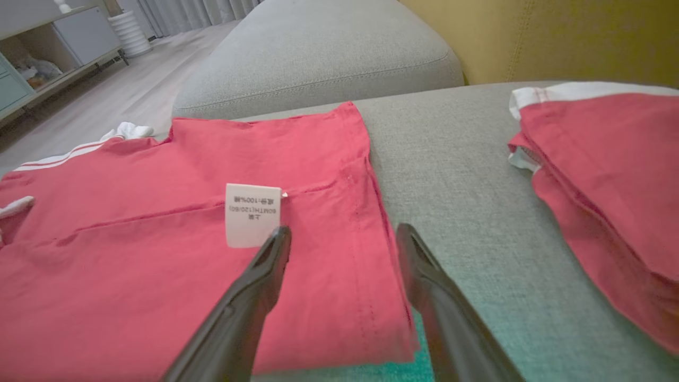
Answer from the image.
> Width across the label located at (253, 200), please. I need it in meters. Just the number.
0.025
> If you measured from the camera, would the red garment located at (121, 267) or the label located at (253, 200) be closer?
label
